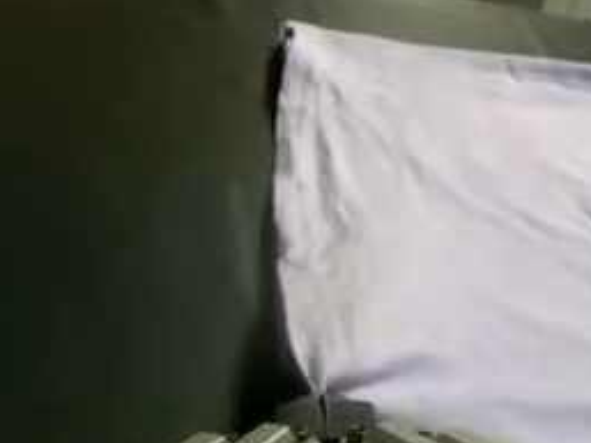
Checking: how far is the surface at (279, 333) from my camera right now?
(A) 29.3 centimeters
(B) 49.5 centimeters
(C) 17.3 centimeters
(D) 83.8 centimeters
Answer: A
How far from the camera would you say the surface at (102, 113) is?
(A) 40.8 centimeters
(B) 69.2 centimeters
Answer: A
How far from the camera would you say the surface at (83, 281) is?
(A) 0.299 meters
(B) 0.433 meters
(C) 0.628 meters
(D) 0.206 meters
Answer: A
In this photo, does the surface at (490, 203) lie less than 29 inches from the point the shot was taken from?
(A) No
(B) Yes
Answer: B
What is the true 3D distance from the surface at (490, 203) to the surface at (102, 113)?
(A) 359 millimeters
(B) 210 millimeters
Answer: B
